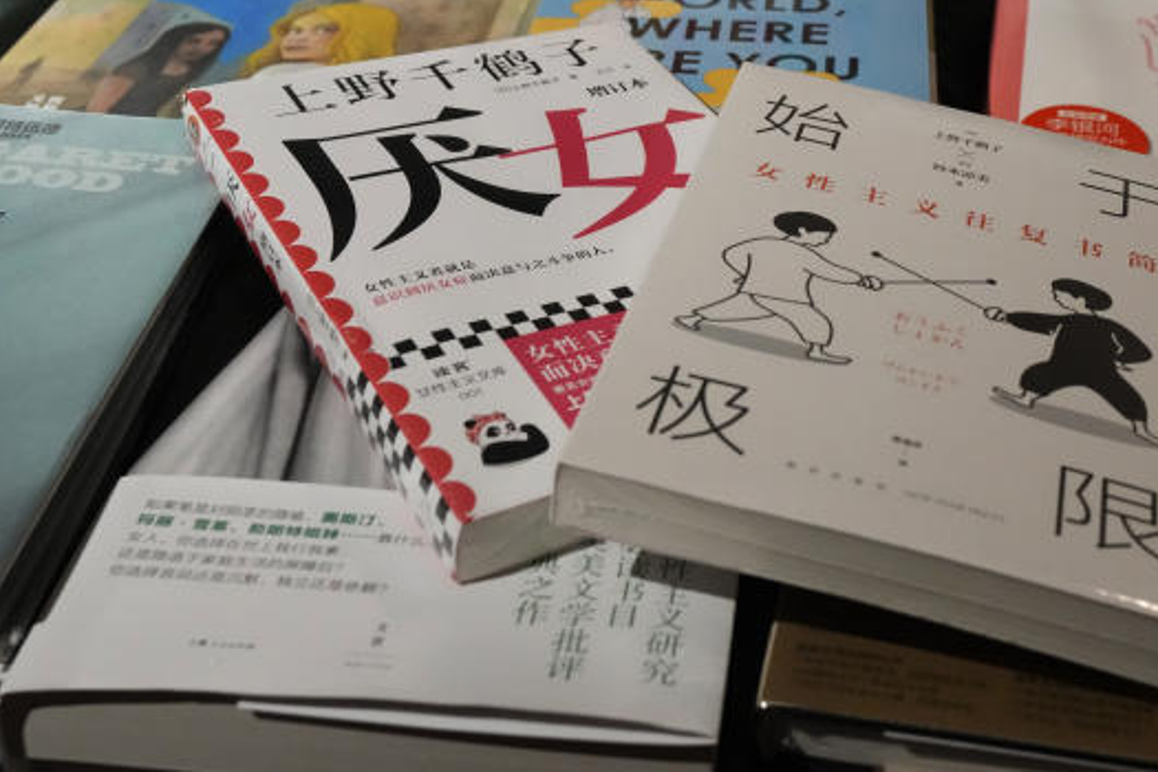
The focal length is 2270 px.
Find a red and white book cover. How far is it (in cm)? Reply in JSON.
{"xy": [459, 248], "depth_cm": 61.8}
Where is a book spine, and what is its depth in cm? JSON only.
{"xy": [331, 329], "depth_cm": 59.4}
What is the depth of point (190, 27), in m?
0.749
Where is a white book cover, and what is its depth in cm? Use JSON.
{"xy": [929, 376], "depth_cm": 56.7}
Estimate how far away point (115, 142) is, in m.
0.676
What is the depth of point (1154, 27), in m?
0.767
